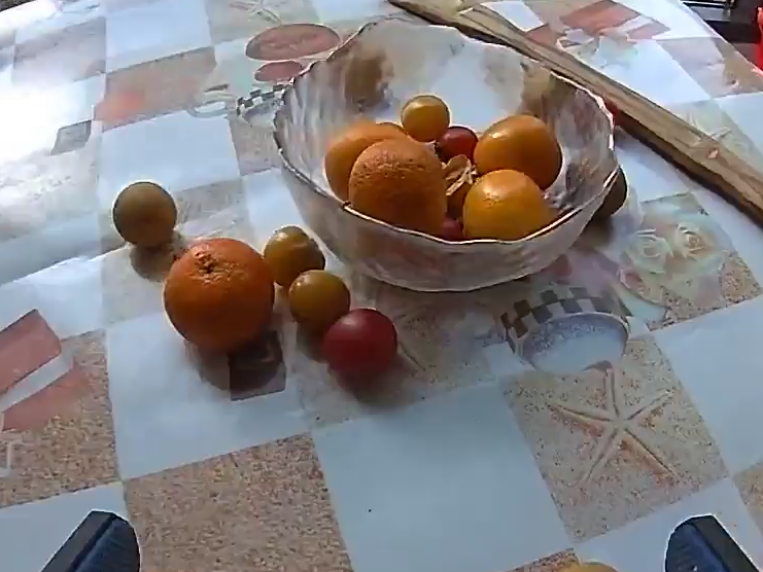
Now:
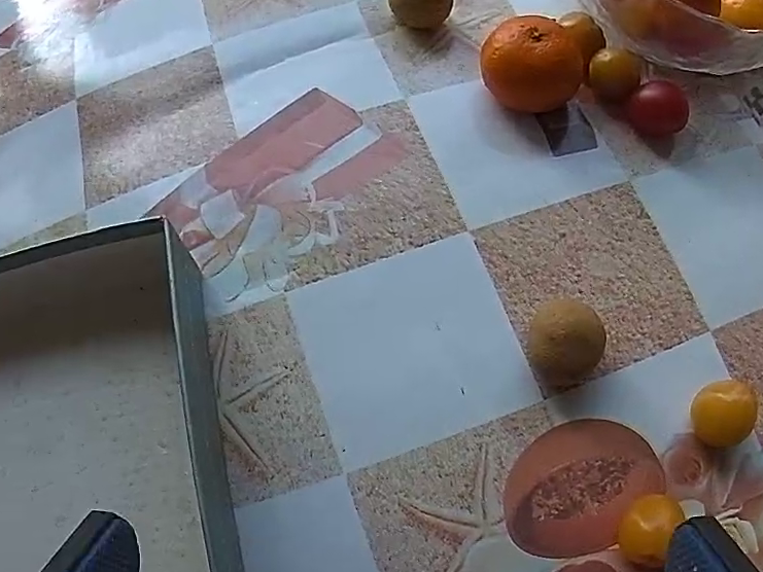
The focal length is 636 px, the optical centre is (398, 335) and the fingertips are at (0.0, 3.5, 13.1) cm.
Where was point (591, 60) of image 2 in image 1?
[291, 285]
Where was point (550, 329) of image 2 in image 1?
out of view
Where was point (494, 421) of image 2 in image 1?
out of view
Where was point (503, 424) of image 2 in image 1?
out of view
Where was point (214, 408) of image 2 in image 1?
out of view
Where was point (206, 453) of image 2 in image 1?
out of view
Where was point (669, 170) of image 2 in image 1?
[365, 418]
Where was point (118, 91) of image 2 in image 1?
out of view
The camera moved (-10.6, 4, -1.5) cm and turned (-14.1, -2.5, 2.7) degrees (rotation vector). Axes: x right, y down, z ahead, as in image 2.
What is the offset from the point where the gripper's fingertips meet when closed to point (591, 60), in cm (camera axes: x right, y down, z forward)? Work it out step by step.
Match in image 1: (291, 285)
Lens distortion: too large to triangulate
Estimated depth ≈ 22.3 cm
Right of the camera ≈ 7.5 cm
Down from the camera ≈ -10.7 cm
Offset = (right, down, depth) − fingertips = (7.5, -10.7, 22.3) − (0.0, 3.5, 13.1) = (7.5, -14.2, 9.2) cm
Would the fingertips close on that exact spot? no
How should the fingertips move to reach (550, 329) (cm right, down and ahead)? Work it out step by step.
Match in image 1: out of view, so can't triangulate
Estimated depth ≈ 18.1 cm
Right of the camera = (x − centre x) × depth ÷ focal length = (550 − 398) × 18.1 ÷ 636 = 4.3 cm
Down from the camera = (y − centre y) × depth ÷ focal length = (329 − 335) × 18.1 ÷ 636 = -0.2 cm
Offset = (right, down, depth) − fingertips = (4.3, -0.2, 18.1) − (0.0, 3.5, 13.1) = (4.3, -3.7, 5.0) cm
Would the fingertips close on that exact spot? no
